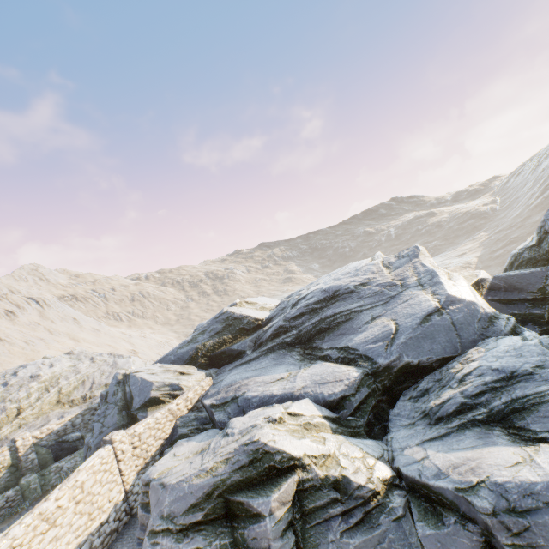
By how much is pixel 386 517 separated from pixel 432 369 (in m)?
5.48

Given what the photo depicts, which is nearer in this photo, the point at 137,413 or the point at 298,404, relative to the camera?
the point at 298,404

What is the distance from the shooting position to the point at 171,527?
685 cm

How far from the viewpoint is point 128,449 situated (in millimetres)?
11781

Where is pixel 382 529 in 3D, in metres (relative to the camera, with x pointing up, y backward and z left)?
(-6.49, -6.98, -2.74)

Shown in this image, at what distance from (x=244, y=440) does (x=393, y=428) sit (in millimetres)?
5301

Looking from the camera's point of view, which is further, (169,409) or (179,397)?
(179,397)

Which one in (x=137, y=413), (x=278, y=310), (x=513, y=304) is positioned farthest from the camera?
(x=278, y=310)

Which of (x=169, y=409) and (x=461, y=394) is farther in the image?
(x=169, y=409)

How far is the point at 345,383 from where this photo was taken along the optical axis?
33.4ft

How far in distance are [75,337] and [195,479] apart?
75269mm

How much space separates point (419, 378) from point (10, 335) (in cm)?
7073

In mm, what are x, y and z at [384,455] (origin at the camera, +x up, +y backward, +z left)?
(-5638, -8570, -3442)

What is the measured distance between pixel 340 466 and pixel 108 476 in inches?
364

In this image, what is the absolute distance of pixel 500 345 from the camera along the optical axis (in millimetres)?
9484

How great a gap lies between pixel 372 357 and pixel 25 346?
216 feet

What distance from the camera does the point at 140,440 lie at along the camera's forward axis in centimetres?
1236

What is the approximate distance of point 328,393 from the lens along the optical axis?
398 inches

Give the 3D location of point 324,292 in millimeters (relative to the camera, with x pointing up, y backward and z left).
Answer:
(-1168, -17391, -3179)

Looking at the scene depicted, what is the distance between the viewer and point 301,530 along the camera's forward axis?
696 cm

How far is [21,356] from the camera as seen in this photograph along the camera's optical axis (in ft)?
158

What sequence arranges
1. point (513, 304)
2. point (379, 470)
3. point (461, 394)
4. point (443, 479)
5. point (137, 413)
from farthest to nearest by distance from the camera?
1. point (137, 413)
2. point (513, 304)
3. point (461, 394)
4. point (379, 470)
5. point (443, 479)

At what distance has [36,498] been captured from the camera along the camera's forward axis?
14641mm
